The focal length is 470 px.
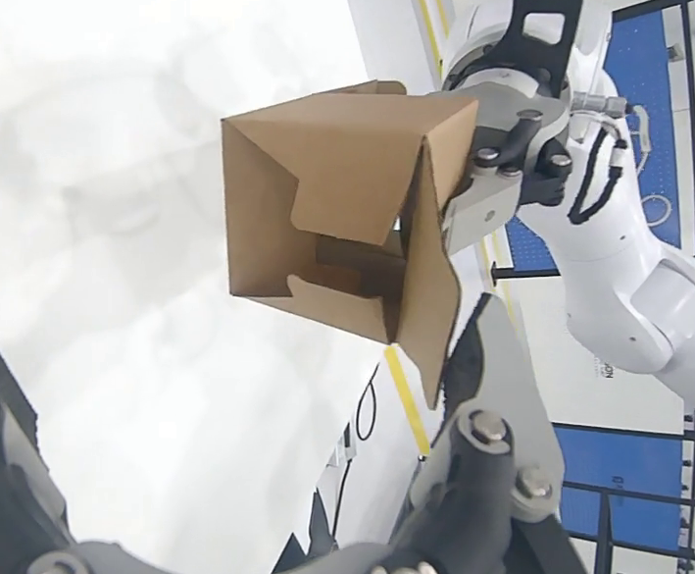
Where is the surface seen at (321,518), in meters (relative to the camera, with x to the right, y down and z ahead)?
(-0.053, 0.473, 0.975)

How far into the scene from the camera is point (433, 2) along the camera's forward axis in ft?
8.858

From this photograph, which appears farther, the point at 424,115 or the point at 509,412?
the point at 424,115

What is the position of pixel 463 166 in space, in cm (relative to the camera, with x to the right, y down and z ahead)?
(4.8, -5.1, 21.3)

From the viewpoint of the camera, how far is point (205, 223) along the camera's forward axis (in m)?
0.380

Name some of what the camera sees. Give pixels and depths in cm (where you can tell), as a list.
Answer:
- curved black bracket (550, 30): 27.9 cm
- looping black braided cable (584, 215)

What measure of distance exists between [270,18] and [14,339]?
15.65 inches

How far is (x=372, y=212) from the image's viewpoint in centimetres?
16.3

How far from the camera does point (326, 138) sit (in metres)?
0.161

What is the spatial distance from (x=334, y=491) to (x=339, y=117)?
1726mm

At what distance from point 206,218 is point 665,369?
47.7cm

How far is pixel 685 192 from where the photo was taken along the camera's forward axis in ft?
9.109

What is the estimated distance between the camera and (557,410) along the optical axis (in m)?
3.910

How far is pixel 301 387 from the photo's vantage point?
1.673 feet

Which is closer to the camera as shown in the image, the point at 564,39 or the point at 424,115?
the point at 424,115

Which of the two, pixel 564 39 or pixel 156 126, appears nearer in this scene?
pixel 564 39

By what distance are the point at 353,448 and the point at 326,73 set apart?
1528mm

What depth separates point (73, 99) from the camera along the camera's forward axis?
26.9 centimetres
